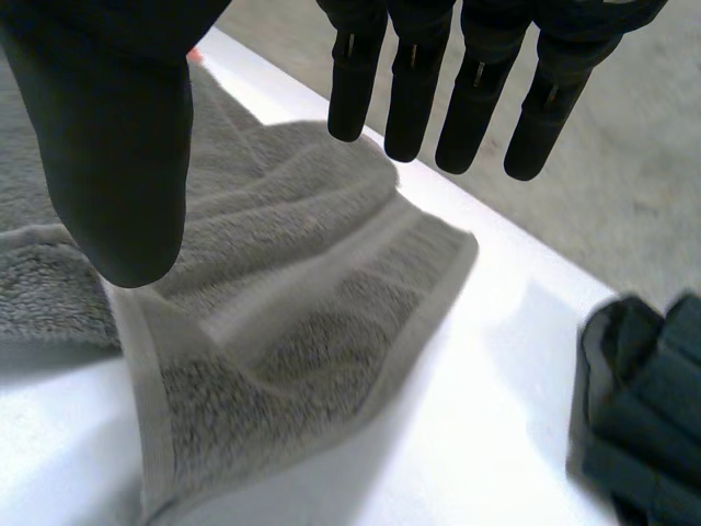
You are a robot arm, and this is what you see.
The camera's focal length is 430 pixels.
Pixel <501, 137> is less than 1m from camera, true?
yes
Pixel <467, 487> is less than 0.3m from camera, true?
yes
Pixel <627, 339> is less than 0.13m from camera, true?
no
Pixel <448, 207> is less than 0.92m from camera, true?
yes
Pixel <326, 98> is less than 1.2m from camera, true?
yes
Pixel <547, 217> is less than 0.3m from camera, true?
no
